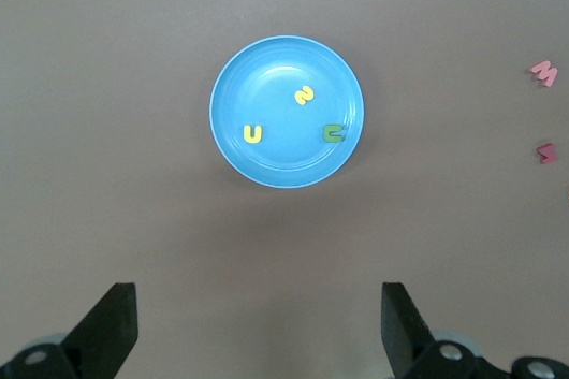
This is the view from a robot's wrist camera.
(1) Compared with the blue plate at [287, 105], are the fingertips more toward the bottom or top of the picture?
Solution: Bottom.
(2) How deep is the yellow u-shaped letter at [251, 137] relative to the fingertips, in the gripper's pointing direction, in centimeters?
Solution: 39.3 cm.
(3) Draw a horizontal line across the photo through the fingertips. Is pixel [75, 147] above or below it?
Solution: Above.
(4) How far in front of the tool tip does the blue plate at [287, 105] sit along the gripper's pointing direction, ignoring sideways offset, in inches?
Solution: 15.5 in.
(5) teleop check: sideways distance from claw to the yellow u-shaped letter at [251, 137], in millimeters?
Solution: 37 mm left.
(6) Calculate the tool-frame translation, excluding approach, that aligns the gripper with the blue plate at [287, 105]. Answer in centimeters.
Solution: 1.0 cm right and 6.6 cm up.
